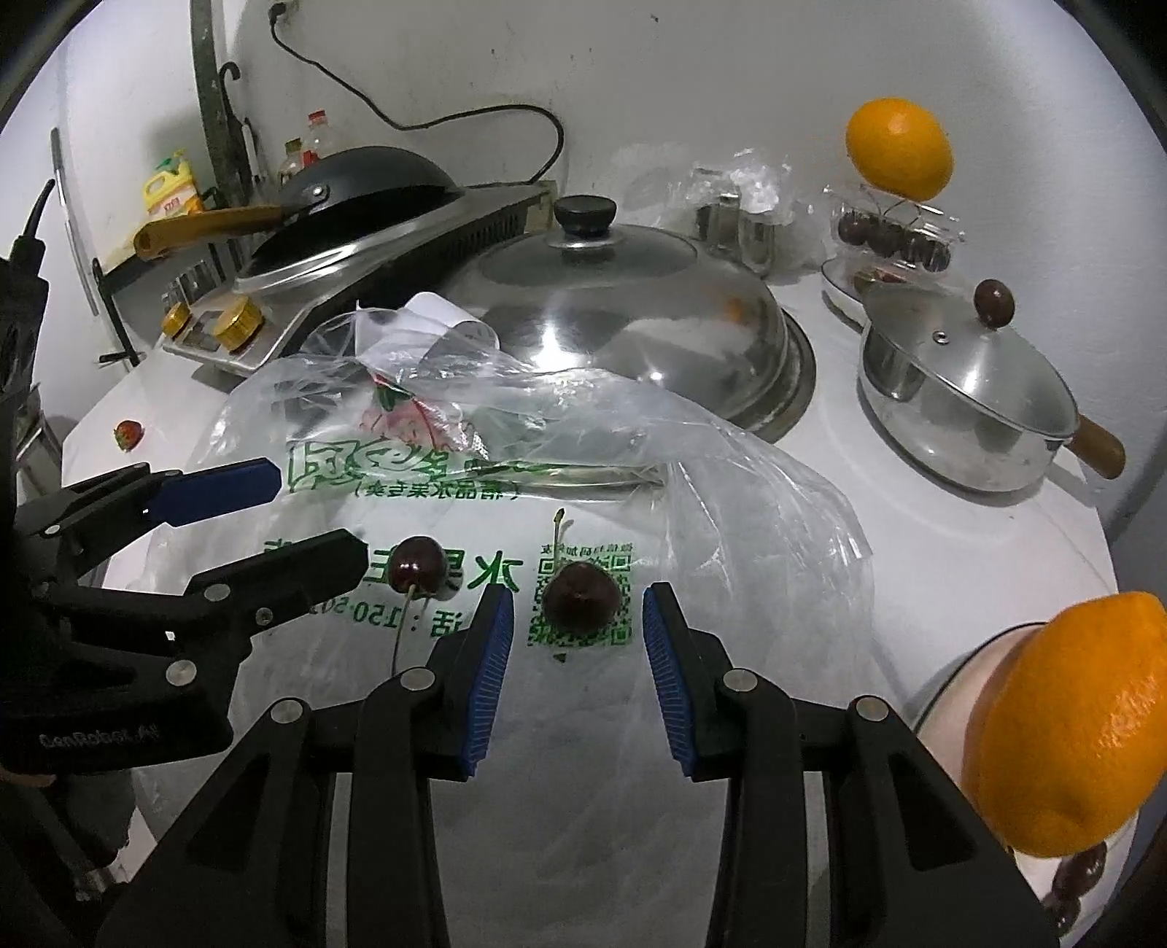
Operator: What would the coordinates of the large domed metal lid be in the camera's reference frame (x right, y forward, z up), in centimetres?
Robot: [2.3, 23.4, 9.0]
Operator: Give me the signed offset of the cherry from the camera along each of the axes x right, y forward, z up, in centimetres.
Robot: [0.1, 15.4, -4.2]
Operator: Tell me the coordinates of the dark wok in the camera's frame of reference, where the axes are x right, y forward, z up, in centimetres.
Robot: [-23.8, 37.8, 32.7]
